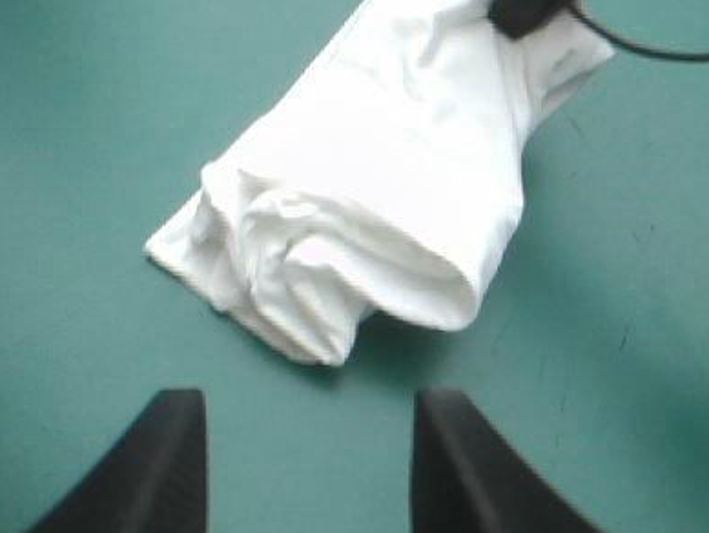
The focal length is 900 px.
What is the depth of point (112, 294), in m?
0.499
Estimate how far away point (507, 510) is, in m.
0.086
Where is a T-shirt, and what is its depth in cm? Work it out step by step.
Pixel: (370, 187)
Edges: (260, 337), (511, 40)
Span in pixels = √((511 − 260)² + (337 − 40)²) = 389 px
Actual span ≈ 20.7 cm
Distance = focal length × actual span ÷ span in pixels = 900 × 20.7 ÷ 389 = 47.9 cm
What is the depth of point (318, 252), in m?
0.435
